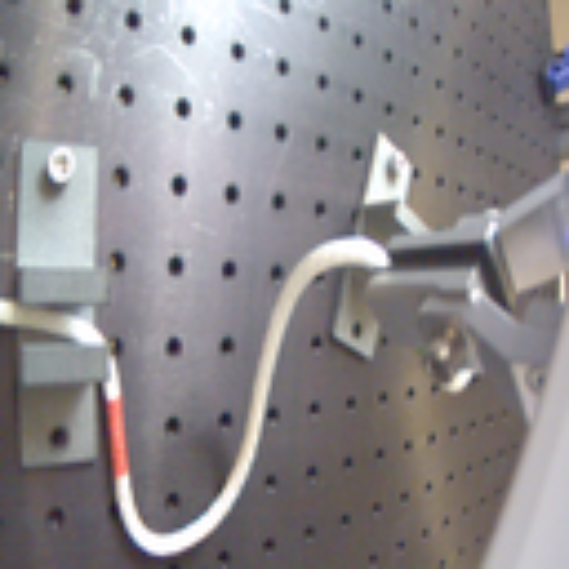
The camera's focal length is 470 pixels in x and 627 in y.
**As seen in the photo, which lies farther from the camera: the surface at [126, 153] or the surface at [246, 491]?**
the surface at [246, 491]

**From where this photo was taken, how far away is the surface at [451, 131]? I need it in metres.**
0.29 m

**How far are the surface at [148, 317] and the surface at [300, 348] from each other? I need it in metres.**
0.08 m

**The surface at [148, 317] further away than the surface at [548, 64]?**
no

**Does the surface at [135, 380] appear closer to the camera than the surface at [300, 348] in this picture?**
yes

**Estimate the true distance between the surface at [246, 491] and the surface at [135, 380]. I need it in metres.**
0.07 m

